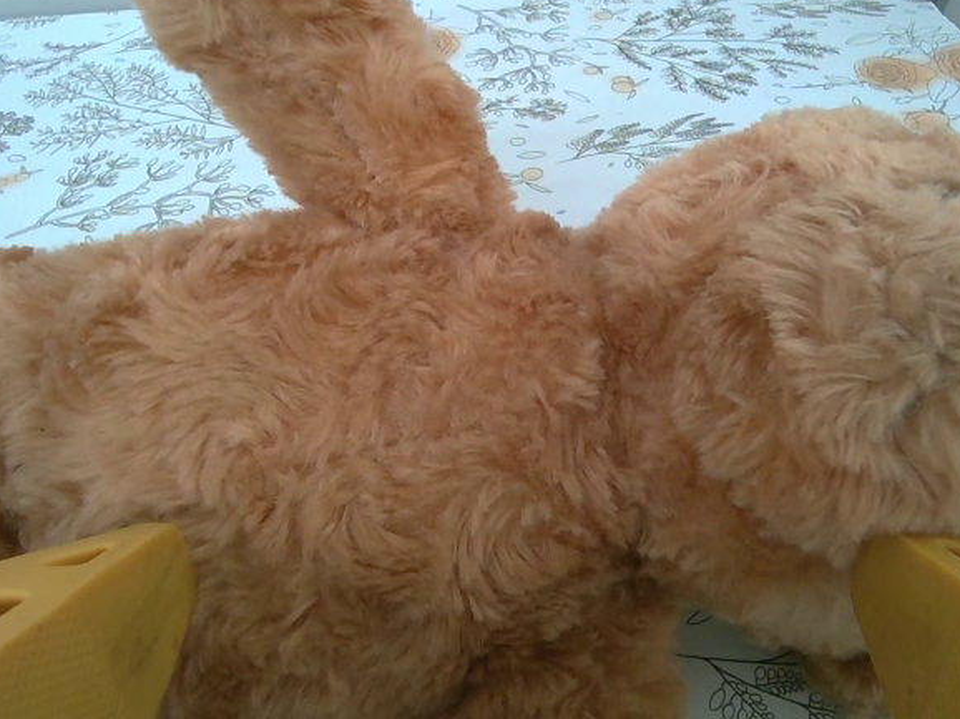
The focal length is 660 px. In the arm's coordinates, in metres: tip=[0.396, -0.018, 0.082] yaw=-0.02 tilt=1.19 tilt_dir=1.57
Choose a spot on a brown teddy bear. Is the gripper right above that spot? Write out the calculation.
Brown teddy bear: pixel (484, 387)
Going straight down, the gripper lands at: (522, 557)
Gap right in the picture ≈ -0.004 m
Gap up in the picture ≈ 0.021 m
Picture right, in the arm's axes = (cos(yaw), sin(yaw)) = (cos(-0.02), sin(-0.02)) = (1.000, -0.020)
Picture up, in the arm's axes = (-sin(yaw), cos(yaw)) = (0.020, 1.000)
Move = gap right × picture right + gap up × picture up = -0.004 × (1.000, -0.020) + 0.021 × (0.020, 1.000) = (-0.004, 0.021) m
Goal = tip + move = (0.396, -0.018) + (-0.004, 0.021) = (0.392, 0.003) m
Length of the move = √((-0.004)² + 0.021²) = 0.021 m
Lined up (within 0.02 m)? 0.021 ≥ 0.02, so no
